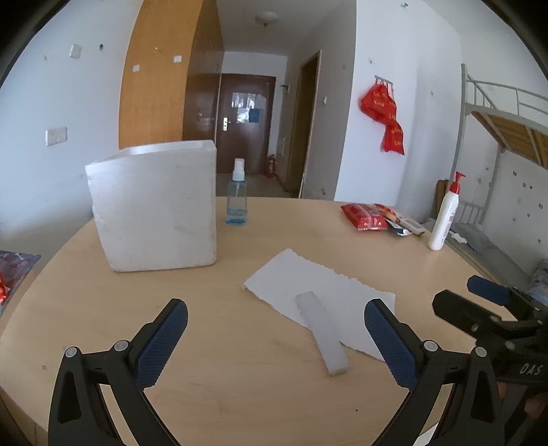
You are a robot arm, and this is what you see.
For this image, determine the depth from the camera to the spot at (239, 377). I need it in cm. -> Somewhere near 15.4 cm.
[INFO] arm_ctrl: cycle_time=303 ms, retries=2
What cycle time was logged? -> The logged cycle time was 303 ms.
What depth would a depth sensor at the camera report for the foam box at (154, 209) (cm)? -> Roughly 22.2 cm from the viewpoint.
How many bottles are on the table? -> There are two bottles on the table.
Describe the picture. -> A black gripper reaches over a wooden table holding a white box, two bottles, some packets, a white sheet and a grey bar, with a door and a bunk bed in the room behind.
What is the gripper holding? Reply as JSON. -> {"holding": null}
